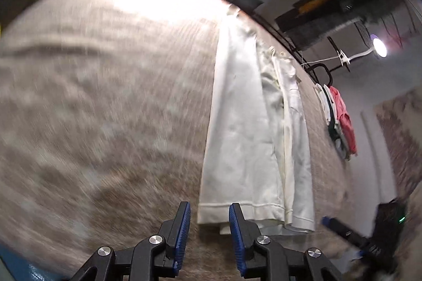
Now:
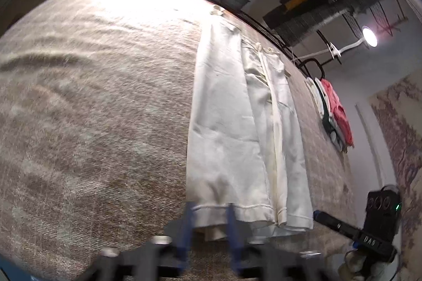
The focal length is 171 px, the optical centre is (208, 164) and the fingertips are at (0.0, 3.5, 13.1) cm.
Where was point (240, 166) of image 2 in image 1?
[253, 167]
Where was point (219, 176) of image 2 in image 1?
[234, 175]
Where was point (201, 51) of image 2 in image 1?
[220, 53]
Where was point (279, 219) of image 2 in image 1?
[286, 219]
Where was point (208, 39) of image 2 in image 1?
[226, 40]
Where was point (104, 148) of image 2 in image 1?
[124, 143]
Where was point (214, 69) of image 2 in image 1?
[232, 71]
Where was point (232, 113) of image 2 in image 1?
[248, 115]
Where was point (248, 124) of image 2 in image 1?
[262, 127]
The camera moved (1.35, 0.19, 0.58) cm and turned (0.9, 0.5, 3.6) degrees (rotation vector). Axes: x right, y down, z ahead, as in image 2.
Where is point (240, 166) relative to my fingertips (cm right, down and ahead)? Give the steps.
In image 1: (253, 167)
Lens distortion: small
With the camera's turn undone = (253, 167) rotated by (-0.9, -0.5, -3.6) degrees = (252, 167)
Parallax in x = 252 - 240 = 12 px
Pixels from centre = 252 - 208 = 44 px
Depth = (focal length * move right - pixels from centre * move ahead) / parallax = (171 * 1.35 - 44 * 0.58) / 12 = (230.85 - 25.52) / 12 = 205.33 / 12 = 17.1 cm
Right of the camera = (x - centre x) * depth / focal length = (240 - 208) * 17.1 / 171 = 3.2 cm
Down from the camera = (y - centre y) * depth / focal length = (166 - 164) * 17.1 / 171 = 0.2 cm
Offset = (right, down, depth) - fingertips = (3.2, 0.2, 17.1) - (0.0, 3.5, 13.1) = (3.2, -3.3, 4.0) cm
Between the fingers? no
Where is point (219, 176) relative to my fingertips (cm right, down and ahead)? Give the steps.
In image 1: (234, 175)
Lens distortion: small
With the camera's turn undone = (234, 175) rotated by (-0.9, -0.5, -3.6) degrees = (233, 176)
Parallax in x = 233 - 219 = 14 px
Pixels from centre = 233 - 208 = 25 px
Depth = (focal length * move right - pixels from centre * move ahead) / parallax = (171 * 1.35 - 25 * 0.58) / 14 = (230.85 - 14.5) / 14 = 216.35 / 14 = 15.5 cm
Right of the camera = (x - centre x) * depth / focal length = (219 - 208) * 15.5 / 171 = 1.0 cm
Down from the camera = (y - centre y) * depth / focal length = (176 - 164) * 15.5 / 171 = 1.1 cm
Offset = (right, down, depth) - fingertips = (1.0, 1.1, 15.5) - (0.0, 3.5, 13.1) = (1.0, -2.4, 2.4) cm
Between the fingers? no
